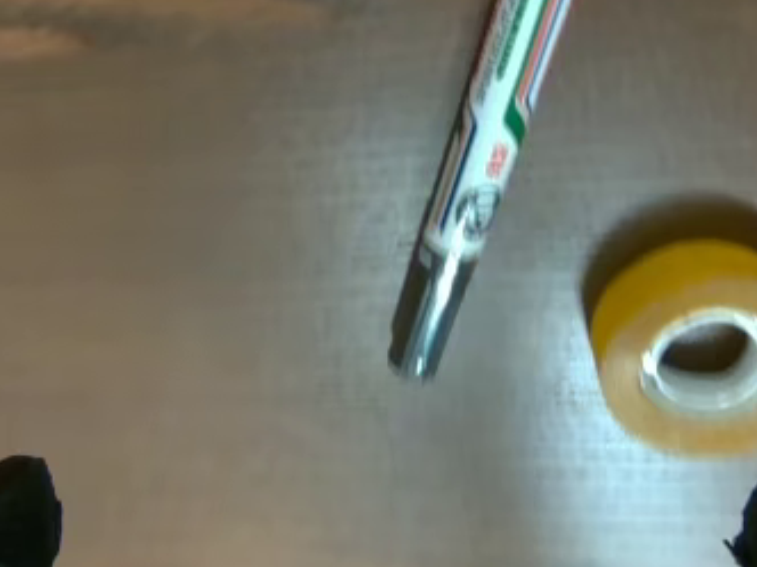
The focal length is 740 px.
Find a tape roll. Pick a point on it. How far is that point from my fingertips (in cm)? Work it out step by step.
Where the fingertips would meet: at (384, 502), depth ~ 9.5 cm
Tape roll: at (703, 285), depth ~ 17.8 cm
Forward = object depth - fingertip depth = 17.8 - 9.5 = 8.3 cm
Right of the fingertips ~ 7.6 cm
Down from the fingertips ~ -2.3 cm
Distance = sqrt(forward**2 + right**2 + down**2) = sqrt(8.3**2 + 7.6**2 + (-2.3)**2) = 11.5 cm
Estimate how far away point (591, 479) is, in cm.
22.9
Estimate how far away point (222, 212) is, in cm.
20.1
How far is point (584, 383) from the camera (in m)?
0.215
